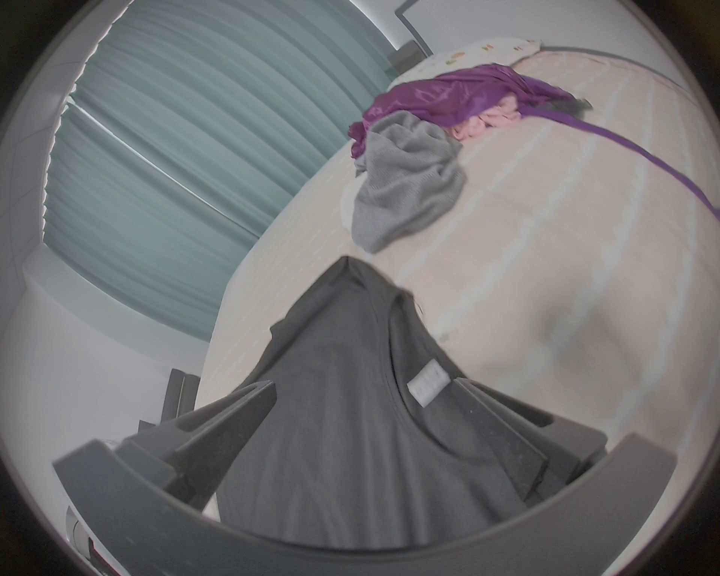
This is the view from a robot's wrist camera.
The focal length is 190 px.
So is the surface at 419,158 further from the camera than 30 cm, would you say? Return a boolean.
false

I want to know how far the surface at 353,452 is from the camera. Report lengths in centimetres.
Looks like 15.2 cm.

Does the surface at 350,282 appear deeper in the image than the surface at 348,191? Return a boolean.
false

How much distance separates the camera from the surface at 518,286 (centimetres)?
Its depth is about 13.3 cm.

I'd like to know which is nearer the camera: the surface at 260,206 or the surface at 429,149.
The surface at 429,149 is in front.

